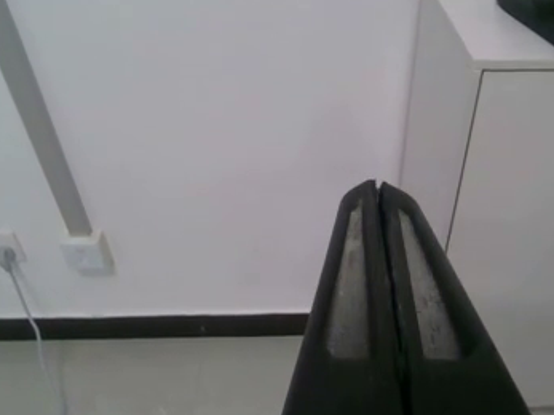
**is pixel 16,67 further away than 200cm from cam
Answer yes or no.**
no

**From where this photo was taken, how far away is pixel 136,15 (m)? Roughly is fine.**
0.69m

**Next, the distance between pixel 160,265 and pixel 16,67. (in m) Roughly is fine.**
0.40m

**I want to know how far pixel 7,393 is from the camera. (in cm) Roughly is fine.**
104cm

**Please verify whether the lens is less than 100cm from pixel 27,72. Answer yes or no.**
yes

